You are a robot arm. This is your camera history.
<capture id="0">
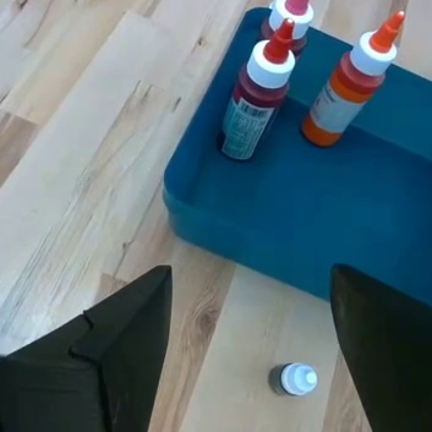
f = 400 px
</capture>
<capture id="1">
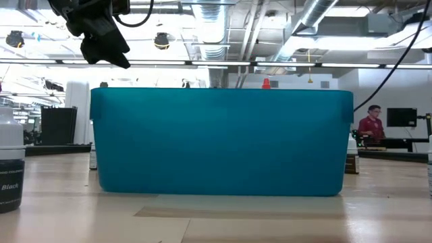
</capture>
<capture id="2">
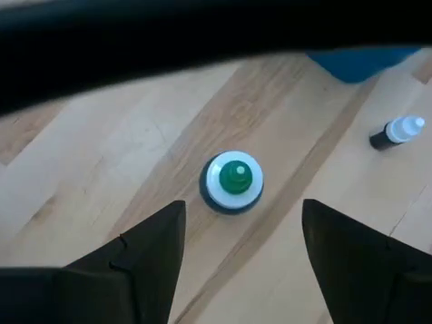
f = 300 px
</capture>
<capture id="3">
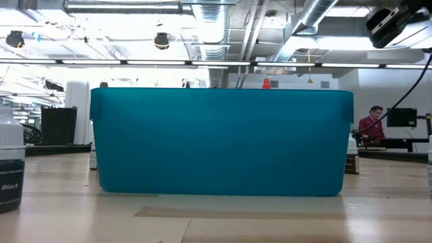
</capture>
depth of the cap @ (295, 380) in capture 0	22.8 centimeters
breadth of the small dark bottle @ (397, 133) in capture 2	1.8 centimeters
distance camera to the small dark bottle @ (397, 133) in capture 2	21.1 centimeters
